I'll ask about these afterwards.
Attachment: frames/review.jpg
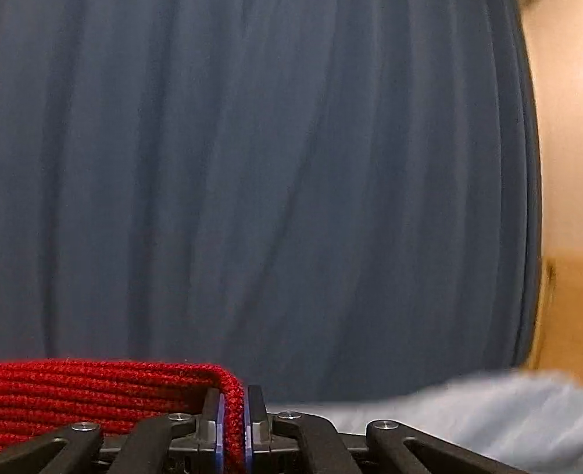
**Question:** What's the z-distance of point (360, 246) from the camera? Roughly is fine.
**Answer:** 1.4 metres

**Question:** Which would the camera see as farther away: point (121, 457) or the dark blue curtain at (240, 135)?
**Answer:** the dark blue curtain at (240, 135)

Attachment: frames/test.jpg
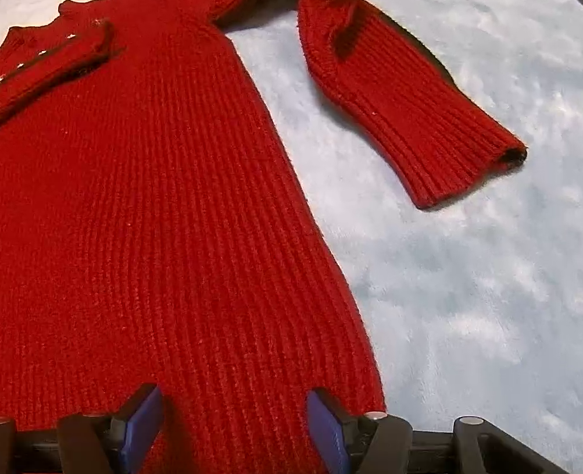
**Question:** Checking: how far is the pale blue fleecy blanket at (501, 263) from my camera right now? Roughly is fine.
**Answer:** 0.2 metres

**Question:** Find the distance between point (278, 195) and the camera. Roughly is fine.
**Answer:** 0.2 metres

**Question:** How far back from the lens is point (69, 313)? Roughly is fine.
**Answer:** 0.2 metres

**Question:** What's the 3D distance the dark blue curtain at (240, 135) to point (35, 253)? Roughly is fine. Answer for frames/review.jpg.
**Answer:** 0.7 metres

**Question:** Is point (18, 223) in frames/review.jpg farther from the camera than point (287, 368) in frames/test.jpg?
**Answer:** yes

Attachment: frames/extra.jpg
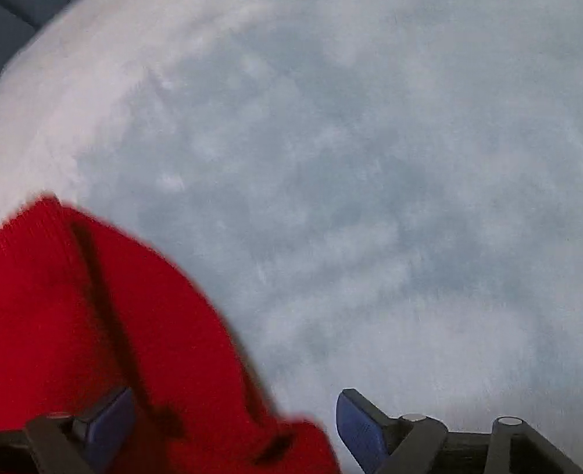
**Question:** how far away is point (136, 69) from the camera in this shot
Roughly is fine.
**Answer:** 0.4 metres

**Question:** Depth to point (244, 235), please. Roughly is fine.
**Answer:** 0.2 metres

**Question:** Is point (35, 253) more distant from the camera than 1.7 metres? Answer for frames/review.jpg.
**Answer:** no

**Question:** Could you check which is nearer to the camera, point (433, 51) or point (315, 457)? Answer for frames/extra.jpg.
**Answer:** point (315, 457)

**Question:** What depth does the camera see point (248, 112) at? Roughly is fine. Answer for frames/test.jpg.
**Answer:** 0.3 metres

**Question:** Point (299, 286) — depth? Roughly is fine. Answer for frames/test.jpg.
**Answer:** 0.2 metres

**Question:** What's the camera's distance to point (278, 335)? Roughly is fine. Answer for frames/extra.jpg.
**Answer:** 0.2 metres

